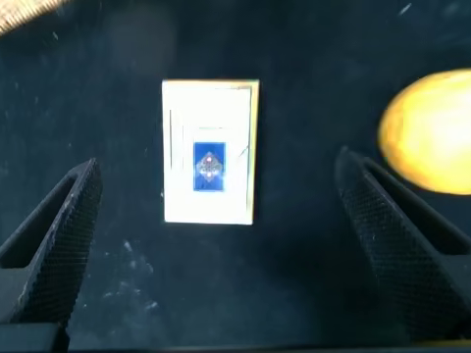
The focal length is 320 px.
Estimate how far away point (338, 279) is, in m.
0.242
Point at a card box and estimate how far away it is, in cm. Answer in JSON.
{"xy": [209, 152], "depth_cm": 21.0}
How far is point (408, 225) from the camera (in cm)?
8.2
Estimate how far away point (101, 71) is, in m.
0.221
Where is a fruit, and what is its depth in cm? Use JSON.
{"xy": [448, 132], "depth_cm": 16.2}
